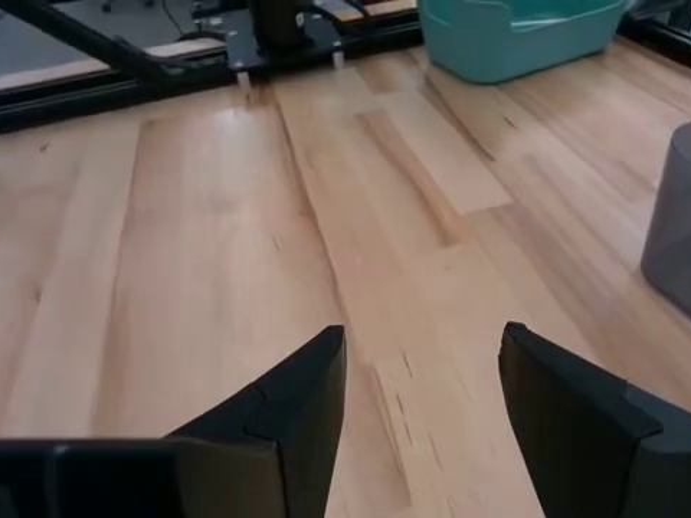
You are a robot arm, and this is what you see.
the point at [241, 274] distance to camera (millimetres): 304
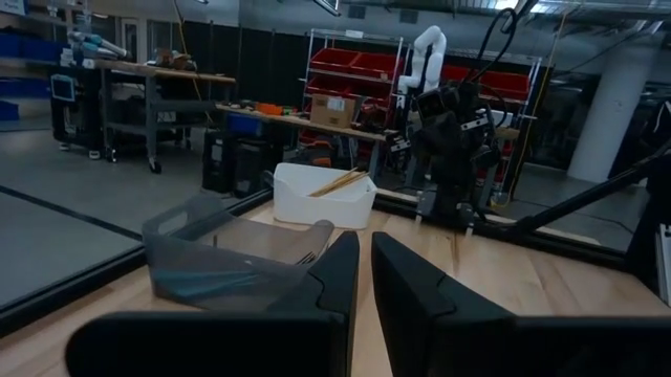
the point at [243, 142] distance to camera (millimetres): 2995
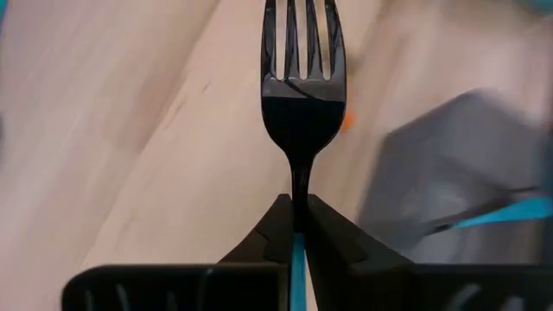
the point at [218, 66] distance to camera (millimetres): 225
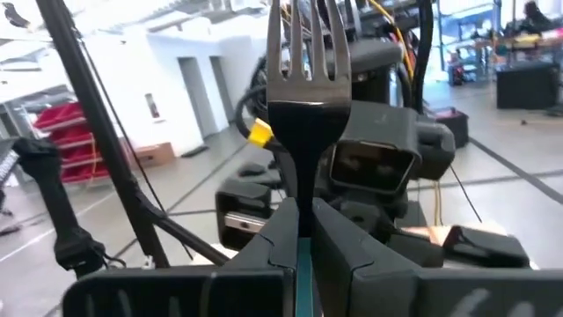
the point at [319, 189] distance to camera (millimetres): 195
